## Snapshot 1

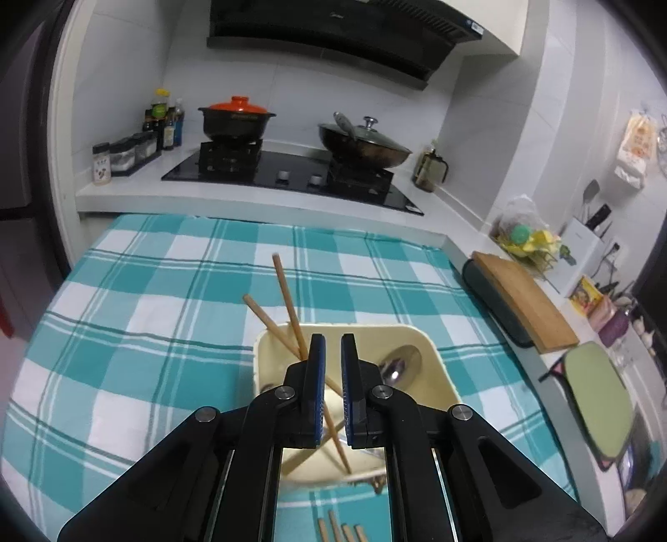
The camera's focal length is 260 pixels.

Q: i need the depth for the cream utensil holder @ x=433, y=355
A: Approx. 21.0 cm
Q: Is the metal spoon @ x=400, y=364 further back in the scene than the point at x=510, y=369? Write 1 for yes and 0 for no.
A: 0
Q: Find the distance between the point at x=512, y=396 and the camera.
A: Approx. 31.2 cm
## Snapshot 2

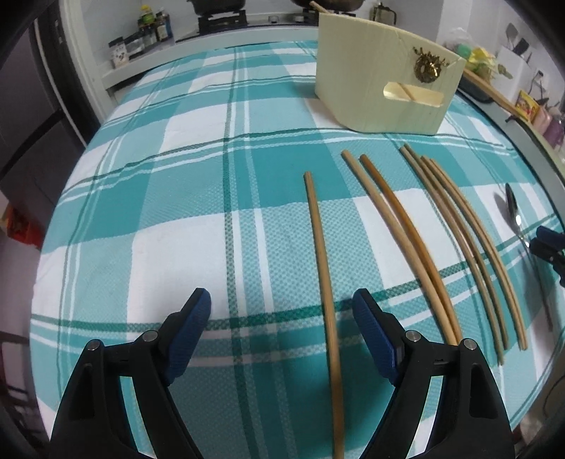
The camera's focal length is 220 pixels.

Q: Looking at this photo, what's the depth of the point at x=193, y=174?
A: Approx. 16.8 cm
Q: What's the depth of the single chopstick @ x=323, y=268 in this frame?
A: Approx. 12.4 cm
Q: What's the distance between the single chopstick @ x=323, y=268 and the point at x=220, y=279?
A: Approx. 6.1 cm
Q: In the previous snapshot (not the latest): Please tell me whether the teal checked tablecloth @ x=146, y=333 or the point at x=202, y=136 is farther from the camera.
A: The point at x=202, y=136
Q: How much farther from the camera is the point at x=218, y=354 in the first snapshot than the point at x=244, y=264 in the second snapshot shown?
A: 14.7 cm
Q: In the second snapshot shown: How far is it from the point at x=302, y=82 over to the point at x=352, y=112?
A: Approx. 13.7 cm
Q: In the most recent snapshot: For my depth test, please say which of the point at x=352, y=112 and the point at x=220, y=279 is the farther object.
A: The point at x=352, y=112
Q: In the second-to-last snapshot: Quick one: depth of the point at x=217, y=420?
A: Approx. 6.5 cm
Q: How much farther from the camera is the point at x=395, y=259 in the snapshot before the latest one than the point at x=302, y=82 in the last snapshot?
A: 28.6 cm
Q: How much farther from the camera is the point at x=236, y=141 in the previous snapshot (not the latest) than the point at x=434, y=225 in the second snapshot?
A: 47.4 cm
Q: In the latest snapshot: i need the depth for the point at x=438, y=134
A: Approx. 20.8 cm
